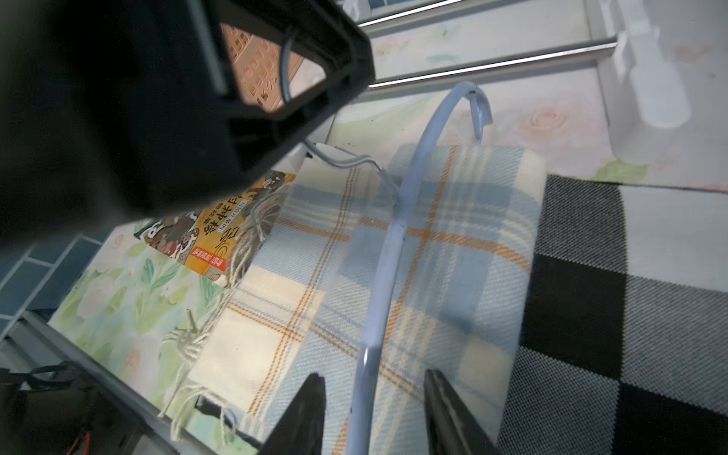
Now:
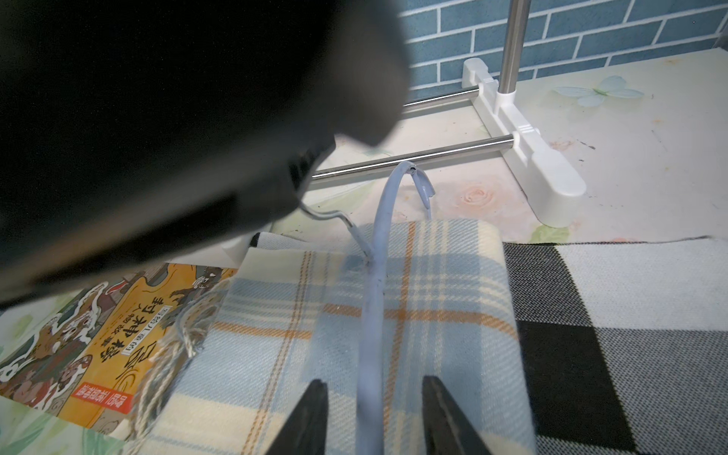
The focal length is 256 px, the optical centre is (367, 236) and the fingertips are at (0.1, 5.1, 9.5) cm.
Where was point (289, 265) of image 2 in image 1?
[336, 178]
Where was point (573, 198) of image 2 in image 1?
[665, 130]
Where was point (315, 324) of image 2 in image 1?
[353, 231]
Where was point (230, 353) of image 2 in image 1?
[289, 243]
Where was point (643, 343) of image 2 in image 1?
[678, 298]
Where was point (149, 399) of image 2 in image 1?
[237, 264]
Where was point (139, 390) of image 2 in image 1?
[230, 257]
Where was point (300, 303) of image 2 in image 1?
[344, 212]
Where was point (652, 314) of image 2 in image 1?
[706, 272]
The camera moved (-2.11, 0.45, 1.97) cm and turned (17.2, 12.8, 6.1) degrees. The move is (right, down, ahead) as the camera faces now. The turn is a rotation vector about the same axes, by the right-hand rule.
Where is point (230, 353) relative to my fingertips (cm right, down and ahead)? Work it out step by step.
Match in image 1: (289, 243)
Lens distortion: small
With the camera's turn undone = (289, 243) rotated by (-17.2, -12.8, -6.1) degrees = (219, 342)
Disparity in x = 219 − 230 = -11 px
Pixels from centre = 219 − 367 = -148 px
Depth = (focal length × move right − pixels from centre × move ahead) ÷ disparity = (256 × (-2.11) − (-148) × 1.97) ÷ (-11) = (-540.16 − (-291.56)) ÷ (-11) = -248.6 ÷ (-11) = 22.6 cm
Right of the camera ≈ -12.2 cm
Down from the camera ≈ 9.6 cm
From the fingertips = (right, down, depth) − fingertips = (-12.2, 9.6, 22.6) − (0.1, 5.1, 9.5) = (-12.3, 4.5, 13.1) cm
Is that point where the fingertips would close? no
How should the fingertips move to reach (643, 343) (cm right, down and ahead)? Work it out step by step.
Match in image 1: (678, 298)
Lens distortion: small
With the camera's turn undone = (678, 298) rotated by (-17.2, -12.8, -6.1) degrees = (592, 336)
Disparity in x = 592 − 643 = -51 px
Pixels from centre = 592 − 367 = 225 px
Depth = (focal length × move right − pixels from centre × move ahead) ÷ disparity = (256 × (-2.11) − 225 × 1.97) ÷ (-51) = (-540.16 − 443.25) ÷ (-51) = -983.41 ÷ (-51) = 19.3 cm
Right of the camera ≈ 20.9 cm
Down from the camera ≈ 7.5 cm
From the fingertips = (right, down, depth) − fingertips = (20.9, 7.5, 19.3) − (0.1, 5.1, 9.5) = (20.8, 2.4, 9.8) cm
Is that point where the fingertips would close? no
